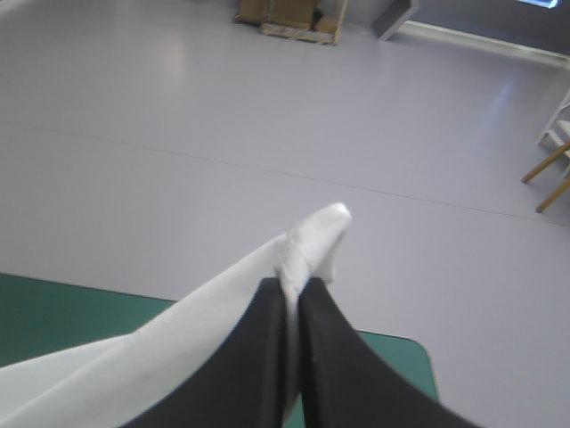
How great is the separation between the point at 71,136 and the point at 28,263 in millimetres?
930

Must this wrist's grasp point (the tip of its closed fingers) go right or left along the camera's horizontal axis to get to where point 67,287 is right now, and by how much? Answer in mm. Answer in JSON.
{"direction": "left", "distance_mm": 329}

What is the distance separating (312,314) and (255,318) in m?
0.012

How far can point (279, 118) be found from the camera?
118.97 inches

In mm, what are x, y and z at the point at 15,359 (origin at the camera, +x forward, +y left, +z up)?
(566, 344, -213)

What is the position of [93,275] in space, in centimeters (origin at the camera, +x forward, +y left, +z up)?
(163.8, 70.6, -30.8)

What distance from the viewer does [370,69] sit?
4181mm

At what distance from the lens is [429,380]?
0.665 metres

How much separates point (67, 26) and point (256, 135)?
2016 mm

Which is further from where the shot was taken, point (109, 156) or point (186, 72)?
point (186, 72)

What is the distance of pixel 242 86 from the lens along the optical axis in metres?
3.322

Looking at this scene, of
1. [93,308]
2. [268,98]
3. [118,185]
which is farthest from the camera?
[268,98]

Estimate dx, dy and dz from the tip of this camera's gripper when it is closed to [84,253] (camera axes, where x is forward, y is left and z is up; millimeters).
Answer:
(1591, 778, -204)

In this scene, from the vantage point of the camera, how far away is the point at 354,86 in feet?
12.390

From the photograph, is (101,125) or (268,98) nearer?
(101,125)

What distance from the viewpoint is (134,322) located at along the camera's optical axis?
64.4 cm

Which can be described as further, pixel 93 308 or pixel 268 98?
pixel 268 98

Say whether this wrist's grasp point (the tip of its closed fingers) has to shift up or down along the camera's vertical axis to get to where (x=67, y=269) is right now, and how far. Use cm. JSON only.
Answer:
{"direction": "down", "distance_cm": 25.2}

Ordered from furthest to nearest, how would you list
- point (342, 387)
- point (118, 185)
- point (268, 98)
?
point (268, 98) > point (118, 185) > point (342, 387)

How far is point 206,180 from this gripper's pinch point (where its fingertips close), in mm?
2187

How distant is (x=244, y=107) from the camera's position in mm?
3045

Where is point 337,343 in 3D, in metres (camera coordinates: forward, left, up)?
(0.084, -0.010, -0.029)

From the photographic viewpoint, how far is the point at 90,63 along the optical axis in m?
3.106

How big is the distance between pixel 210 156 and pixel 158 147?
28.9 cm

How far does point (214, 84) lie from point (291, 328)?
3296mm

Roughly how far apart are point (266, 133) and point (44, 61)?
1609 mm

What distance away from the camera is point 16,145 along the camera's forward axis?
2.192 meters
